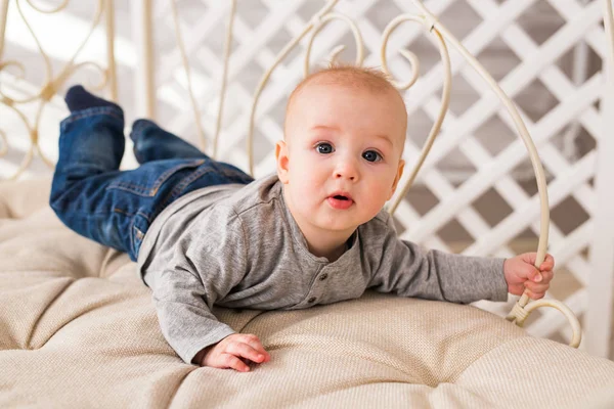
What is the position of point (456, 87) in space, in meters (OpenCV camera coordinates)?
(0.49, -0.38, 2.20)

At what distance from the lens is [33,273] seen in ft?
3.46

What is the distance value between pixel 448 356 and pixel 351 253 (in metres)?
0.20

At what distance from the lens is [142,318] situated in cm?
88

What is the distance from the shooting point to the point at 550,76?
153 centimetres

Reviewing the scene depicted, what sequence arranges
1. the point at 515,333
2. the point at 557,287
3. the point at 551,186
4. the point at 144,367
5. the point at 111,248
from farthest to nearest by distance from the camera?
the point at 557,287 > the point at 551,186 > the point at 111,248 > the point at 515,333 > the point at 144,367

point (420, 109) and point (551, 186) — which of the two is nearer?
point (551, 186)

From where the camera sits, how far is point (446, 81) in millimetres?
1160

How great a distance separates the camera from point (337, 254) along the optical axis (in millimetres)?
997

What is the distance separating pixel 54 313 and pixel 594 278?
3.71ft

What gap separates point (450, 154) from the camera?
2.28 m

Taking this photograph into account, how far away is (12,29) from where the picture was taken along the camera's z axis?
90.5 inches

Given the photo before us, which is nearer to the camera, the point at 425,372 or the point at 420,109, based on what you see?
the point at 425,372

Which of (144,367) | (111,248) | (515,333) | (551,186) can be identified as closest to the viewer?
(144,367)

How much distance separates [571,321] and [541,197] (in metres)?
0.17

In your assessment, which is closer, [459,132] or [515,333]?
[515,333]

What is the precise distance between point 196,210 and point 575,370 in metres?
0.58

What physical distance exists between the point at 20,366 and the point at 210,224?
305mm

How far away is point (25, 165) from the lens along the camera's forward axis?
1707 mm

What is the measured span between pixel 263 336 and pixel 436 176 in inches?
38.0

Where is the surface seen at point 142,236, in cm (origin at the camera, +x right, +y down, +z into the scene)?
(-27, 5, 111)

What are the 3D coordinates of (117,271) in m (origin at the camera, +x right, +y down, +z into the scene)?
(-0.33, 0.11, 1.16)

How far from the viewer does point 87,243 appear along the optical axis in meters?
1.24
